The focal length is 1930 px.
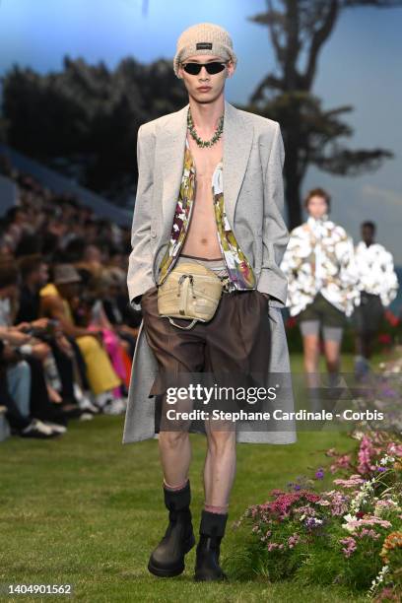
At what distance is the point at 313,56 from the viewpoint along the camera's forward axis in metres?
47.0

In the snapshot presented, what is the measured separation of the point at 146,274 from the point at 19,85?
39.9m

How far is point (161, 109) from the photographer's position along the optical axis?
164 ft

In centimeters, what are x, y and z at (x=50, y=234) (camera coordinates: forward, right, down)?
(1946, -152, -68)

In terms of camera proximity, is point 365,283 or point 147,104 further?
point 147,104

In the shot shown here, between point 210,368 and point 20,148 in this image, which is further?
point 20,148

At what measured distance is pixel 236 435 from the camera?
7720mm

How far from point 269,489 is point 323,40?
118 ft

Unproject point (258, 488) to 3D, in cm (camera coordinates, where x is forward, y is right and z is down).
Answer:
(1162, 35, 113)

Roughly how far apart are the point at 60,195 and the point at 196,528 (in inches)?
1111

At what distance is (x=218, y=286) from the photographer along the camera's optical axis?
754cm

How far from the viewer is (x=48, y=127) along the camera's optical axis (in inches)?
1944

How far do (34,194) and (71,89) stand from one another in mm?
15909

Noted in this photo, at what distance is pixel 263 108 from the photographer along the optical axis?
4766 cm

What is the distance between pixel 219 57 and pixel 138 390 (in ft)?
4.52

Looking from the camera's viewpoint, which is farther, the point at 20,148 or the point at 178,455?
the point at 20,148

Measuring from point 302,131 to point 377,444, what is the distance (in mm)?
40340

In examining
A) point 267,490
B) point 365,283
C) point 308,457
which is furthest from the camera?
point 365,283

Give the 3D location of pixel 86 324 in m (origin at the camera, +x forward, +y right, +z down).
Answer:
(18.38, -1.10, 0.22)

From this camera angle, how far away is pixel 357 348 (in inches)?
898

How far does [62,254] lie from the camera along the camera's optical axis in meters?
19.0

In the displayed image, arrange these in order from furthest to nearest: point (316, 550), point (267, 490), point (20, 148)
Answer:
point (20, 148) > point (267, 490) > point (316, 550)

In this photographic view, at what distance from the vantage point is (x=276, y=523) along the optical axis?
7920mm
